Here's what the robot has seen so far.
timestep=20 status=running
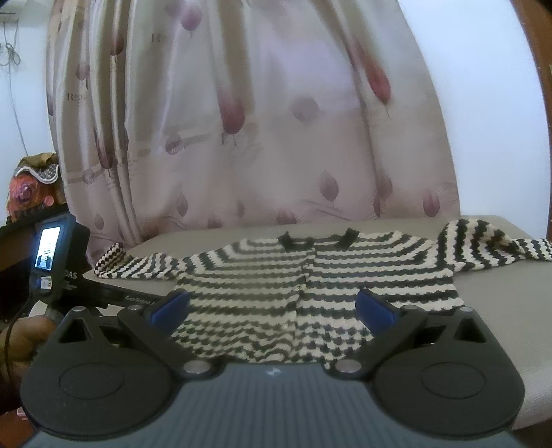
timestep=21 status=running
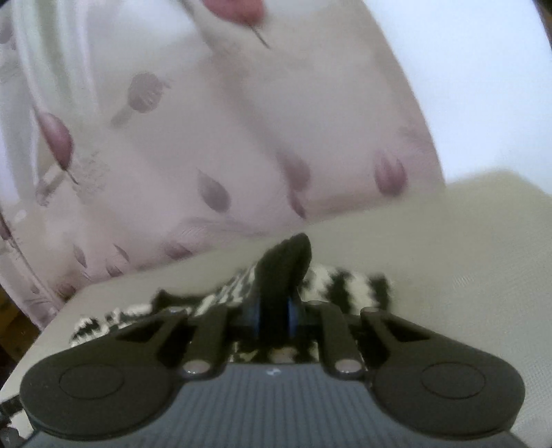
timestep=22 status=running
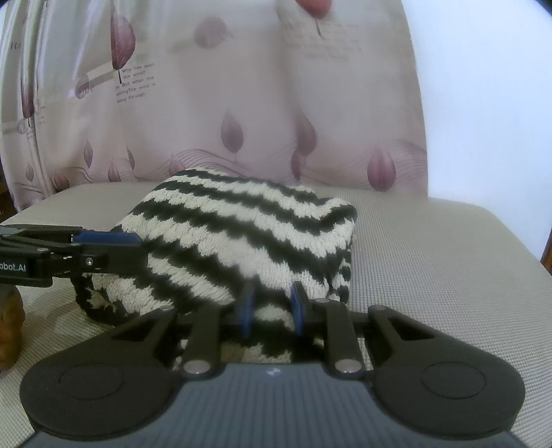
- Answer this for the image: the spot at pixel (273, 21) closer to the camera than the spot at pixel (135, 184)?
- Yes
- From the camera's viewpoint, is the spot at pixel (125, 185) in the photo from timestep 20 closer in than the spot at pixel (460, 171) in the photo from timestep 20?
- No
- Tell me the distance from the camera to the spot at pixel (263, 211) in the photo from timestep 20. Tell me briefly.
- 79 centimeters or so.
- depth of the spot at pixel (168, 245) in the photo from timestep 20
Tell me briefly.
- Estimated at 80 centimeters.
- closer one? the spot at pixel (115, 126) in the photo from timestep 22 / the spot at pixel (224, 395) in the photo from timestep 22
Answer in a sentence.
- The spot at pixel (224, 395) in the photo from timestep 22 sits closer.
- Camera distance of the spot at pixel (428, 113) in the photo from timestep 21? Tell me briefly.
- Approximately 32 centimeters.
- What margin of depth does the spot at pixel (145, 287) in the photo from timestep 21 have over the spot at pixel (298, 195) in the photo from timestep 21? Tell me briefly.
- By about 7 centimeters.
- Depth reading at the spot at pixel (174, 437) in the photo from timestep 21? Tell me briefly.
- Looks like 3 centimeters.
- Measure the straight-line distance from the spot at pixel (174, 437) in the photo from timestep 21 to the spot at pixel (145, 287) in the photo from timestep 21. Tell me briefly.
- Approximately 52 centimeters.
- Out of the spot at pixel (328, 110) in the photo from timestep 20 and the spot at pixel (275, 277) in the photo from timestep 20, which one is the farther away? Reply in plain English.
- Looks like the spot at pixel (328, 110) in the photo from timestep 20.
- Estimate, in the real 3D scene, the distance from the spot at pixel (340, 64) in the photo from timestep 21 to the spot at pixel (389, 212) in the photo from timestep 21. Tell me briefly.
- It comes to 23 centimeters.
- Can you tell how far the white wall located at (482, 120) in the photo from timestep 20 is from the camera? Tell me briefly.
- About 50 centimeters.
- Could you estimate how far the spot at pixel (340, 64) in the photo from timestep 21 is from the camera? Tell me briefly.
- Close to 30 centimeters.
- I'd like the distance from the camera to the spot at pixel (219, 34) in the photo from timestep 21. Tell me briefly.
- Close to 27 centimeters.
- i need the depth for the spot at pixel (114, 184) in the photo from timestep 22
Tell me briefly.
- Maybe 63 centimeters.
